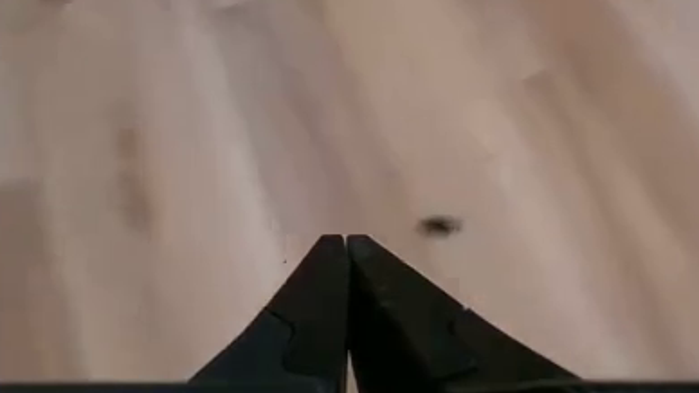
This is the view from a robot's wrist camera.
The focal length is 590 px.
point <114, 148> distance from lens = 24.3 centimetres
point <654, 13> camera distance = 24.1 centimetres
depth order point <146, 89> vs point <289, 291> - farther = point <146, 89>
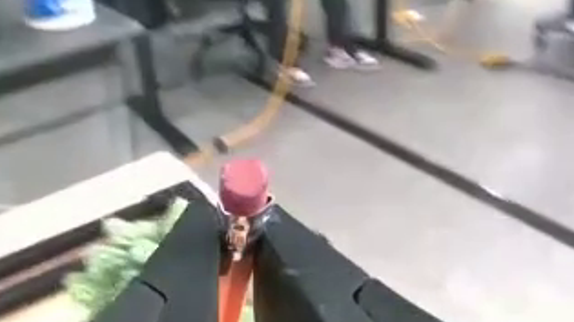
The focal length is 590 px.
point <467, 237> distance from lens = 195.7 centimetres
point <239, 46> camera distance = 337.7 centimetres
depth order point <155, 162> vs point <217, 106> - farther = point <217, 106>
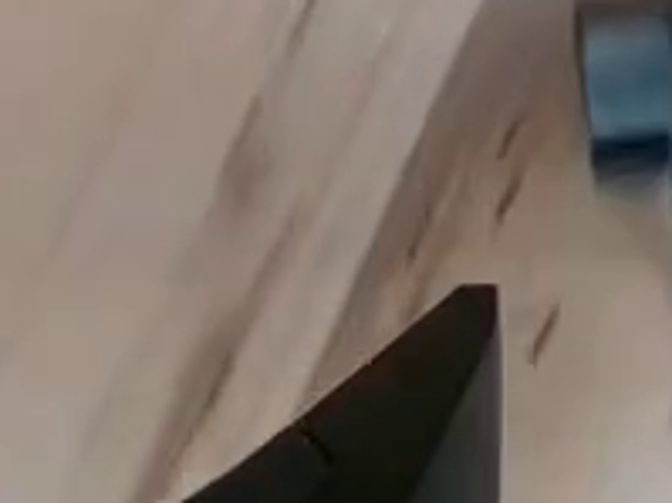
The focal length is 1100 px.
point <8, 302> distance from lens = 12.9 centimetres
point <417, 312> camera distance = 12.1 centimetres
